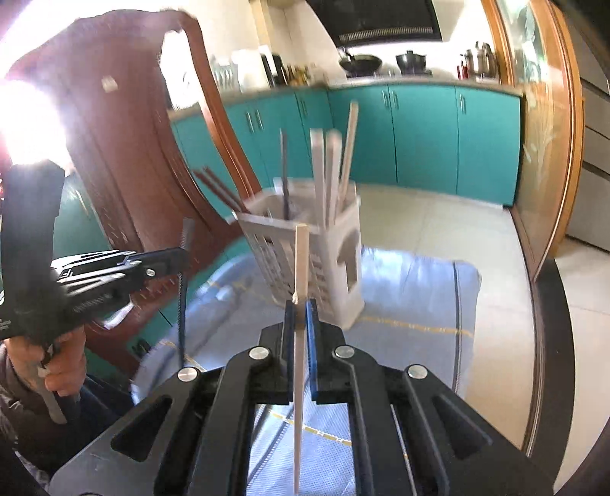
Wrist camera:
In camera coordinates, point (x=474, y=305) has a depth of 24 centimetres.
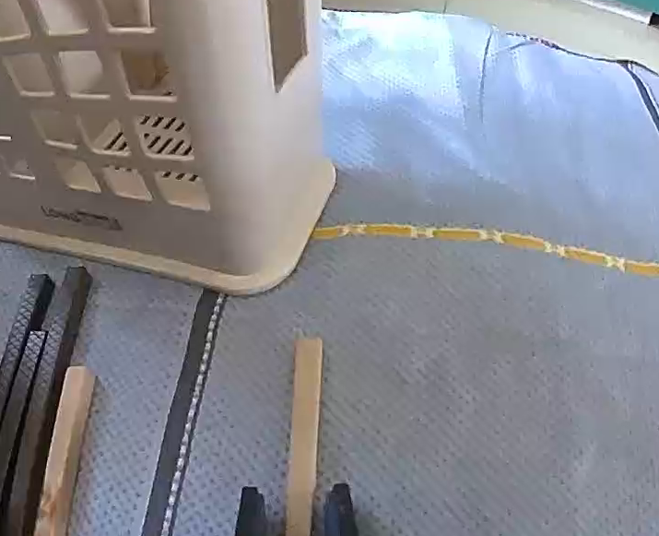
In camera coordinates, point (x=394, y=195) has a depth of 18 centimetres.
